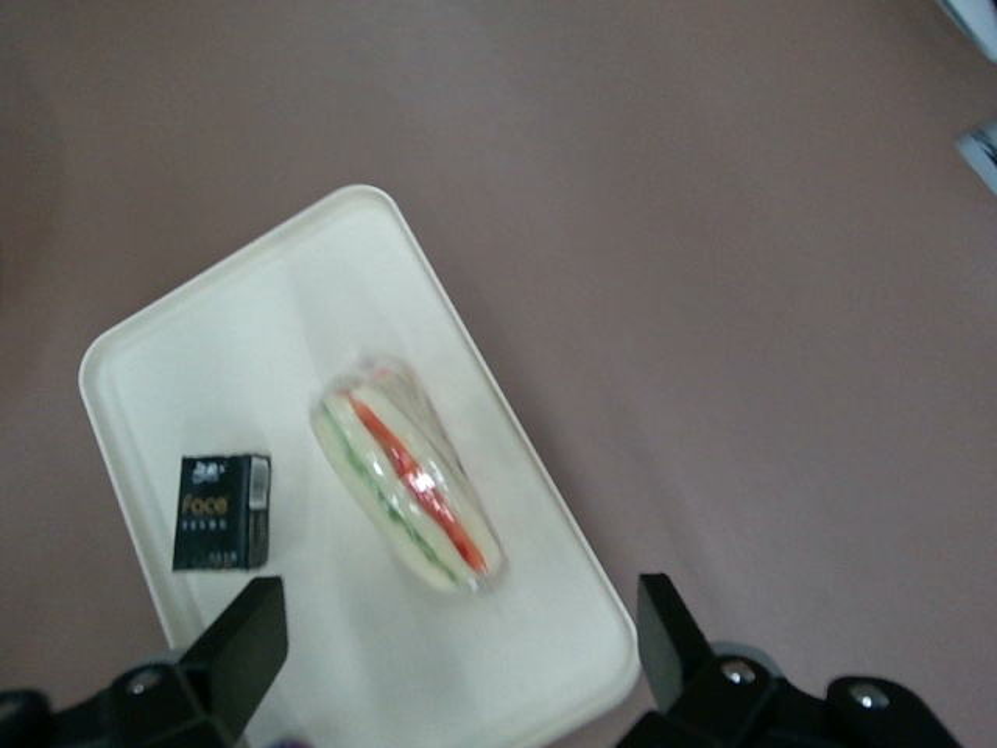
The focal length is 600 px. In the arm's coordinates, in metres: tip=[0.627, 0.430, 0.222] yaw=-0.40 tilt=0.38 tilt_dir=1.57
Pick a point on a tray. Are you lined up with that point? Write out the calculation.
Tray: pixel (220, 366)
Going straight down, the gripper lands at: (549, 537)
Error right in the picture ≈ -0.234 m
Error up in the picture ≈ 0.122 m
Picture right, in the arm's axes = (cos(yaw), sin(yaw)) = (cos(-0.40), sin(-0.40)) = (0.921, -0.389)
Picture up, in the arm's axes = (-sin(yaw), cos(yaw)) = (0.389, 0.921)
Move = error right × picture right + error up × picture up = -0.234 × (0.921, -0.389) + 0.122 × (0.389, 0.921) = (-0.168, 0.203) m
New position = tip + move = (0.627, 0.430) + (-0.168, 0.203) = (0.459, 0.633) m
Length of the move = √((-0.168)² + 0.203²) = 0.264 m
Lined up (within 0.02 m)? 0.264 ≥ 0.02, so no
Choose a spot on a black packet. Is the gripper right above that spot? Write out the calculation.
Black packet: pixel (223, 505)
Going straight down, the gripper lands at: (549, 537)
Error right in the picture ≈ -0.203 m
Error up in the picture ≈ 0.024 m
Picture right, in the arm's axes = (cos(yaw), sin(yaw)) = (cos(-0.40), sin(-0.40)) = (0.921, -0.389)
Picture up, in the arm's axes = (-sin(yaw), cos(yaw)) = (0.389, 0.921)
Move = error right × picture right + error up × picture up = -0.203 × (0.921, -0.389) + 0.024 × (0.389, 0.921) = (-0.178, 0.101) m
New position = tip + move = (0.627, 0.430) + (-0.178, 0.101) = (0.449, 0.531) m
Length of the move = √((-0.178)² + 0.101²) = 0.205 m
Lined up (within 0.02 m)? 0.205 ≥ 0.02, so no
